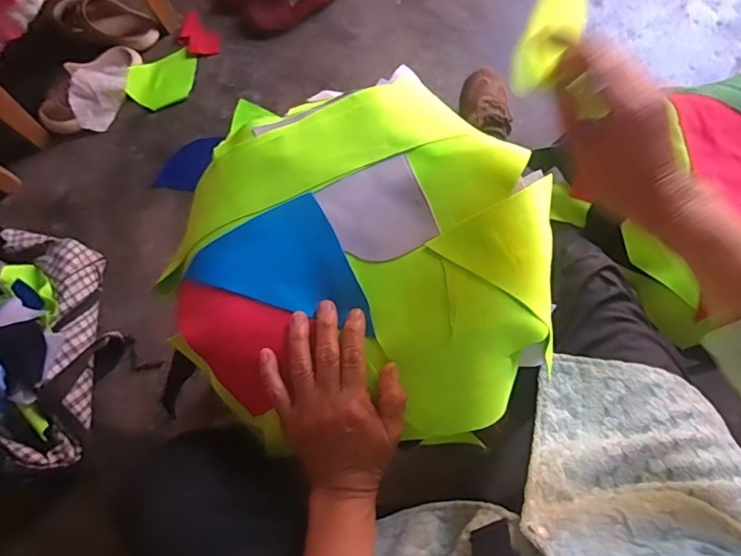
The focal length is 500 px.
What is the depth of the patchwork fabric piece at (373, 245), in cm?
46.3
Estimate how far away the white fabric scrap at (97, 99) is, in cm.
103.1
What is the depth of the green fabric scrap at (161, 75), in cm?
106.9
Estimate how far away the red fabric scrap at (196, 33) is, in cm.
108.7
